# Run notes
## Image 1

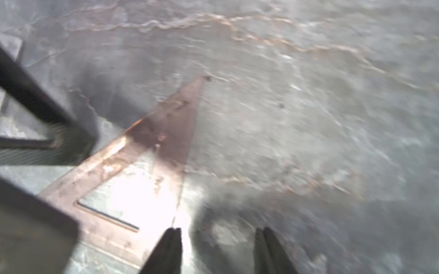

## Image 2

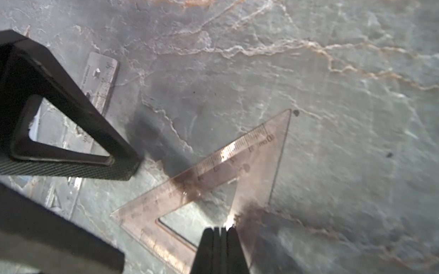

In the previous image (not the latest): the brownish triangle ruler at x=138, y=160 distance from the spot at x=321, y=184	8 cm.
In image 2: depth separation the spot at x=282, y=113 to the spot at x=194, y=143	2 cm.
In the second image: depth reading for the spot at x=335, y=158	10 cm.
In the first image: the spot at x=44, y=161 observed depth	11 cm.
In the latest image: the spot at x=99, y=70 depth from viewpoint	16 cm.
